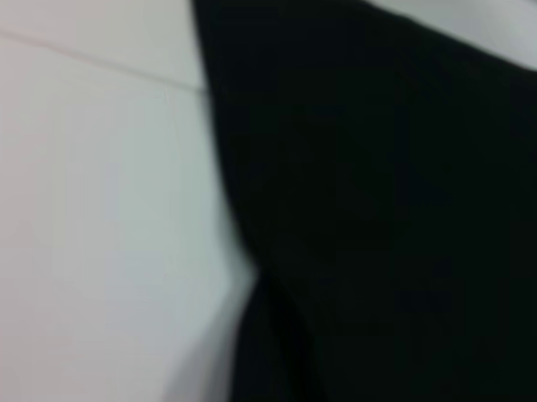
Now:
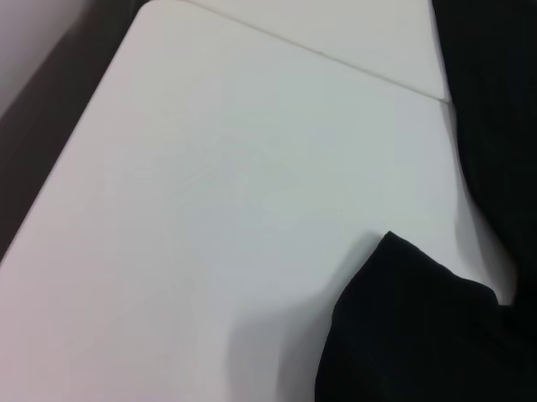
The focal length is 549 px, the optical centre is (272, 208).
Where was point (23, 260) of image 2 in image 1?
out of view
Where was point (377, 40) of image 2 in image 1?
[140, 21]
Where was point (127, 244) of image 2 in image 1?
out of view
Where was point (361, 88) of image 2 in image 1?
[120, 77]
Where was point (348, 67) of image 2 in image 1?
[104, 53]
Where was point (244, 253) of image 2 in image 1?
out of view
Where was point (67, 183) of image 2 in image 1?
out of view
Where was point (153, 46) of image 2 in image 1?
out of view
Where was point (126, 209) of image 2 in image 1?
out of view
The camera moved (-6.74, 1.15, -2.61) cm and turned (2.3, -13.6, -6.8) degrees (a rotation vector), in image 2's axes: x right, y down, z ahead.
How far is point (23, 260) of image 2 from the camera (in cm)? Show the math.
In image 1: out of view, so can't triangulate
Depth by eye ≈ 25.3 cm
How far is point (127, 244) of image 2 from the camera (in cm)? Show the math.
In image 1: out of view, so can't triangulate
Depth by eye ≈ 27.4 cm
